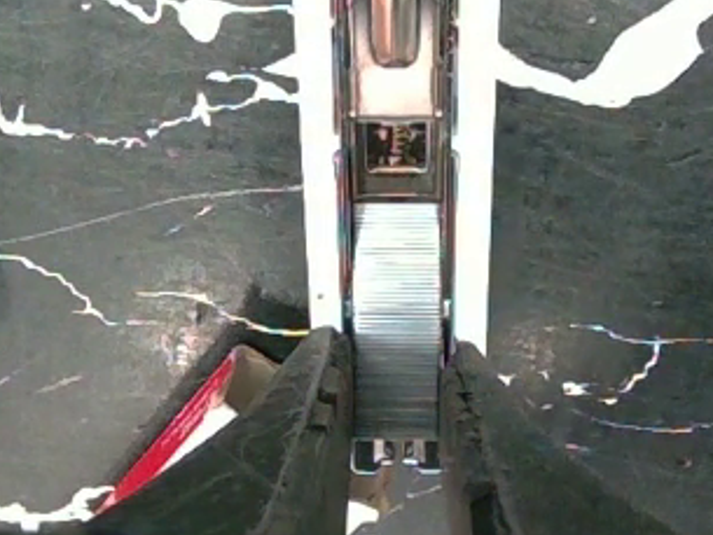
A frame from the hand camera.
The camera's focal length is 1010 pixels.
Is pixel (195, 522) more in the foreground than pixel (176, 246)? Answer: Yes
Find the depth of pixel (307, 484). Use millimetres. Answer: 92 millimetres
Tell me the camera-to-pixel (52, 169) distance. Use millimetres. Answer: 170 millimetres
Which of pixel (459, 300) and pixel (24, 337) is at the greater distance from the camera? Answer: Pixel (24, 337)
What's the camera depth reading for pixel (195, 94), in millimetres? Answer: 163 millimetres
